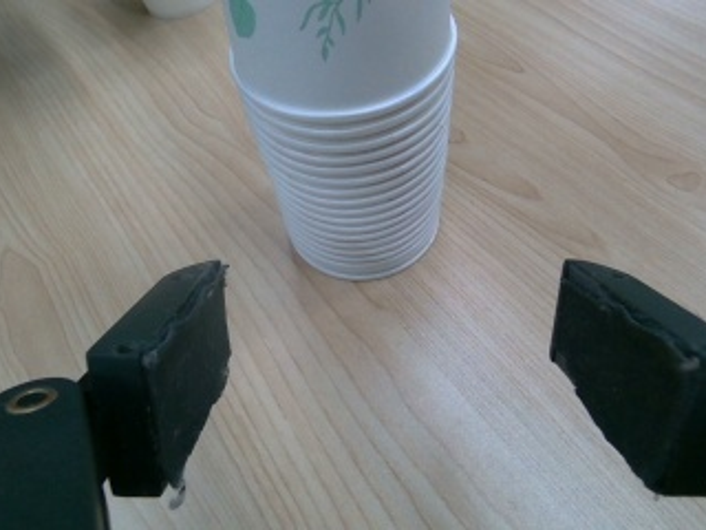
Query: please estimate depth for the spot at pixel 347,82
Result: Roughly 12.8 centimeters
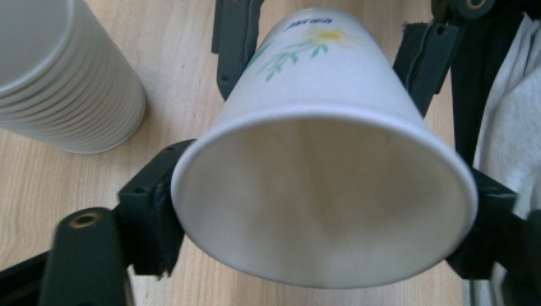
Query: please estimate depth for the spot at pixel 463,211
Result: Roughly 6.0 centimeters
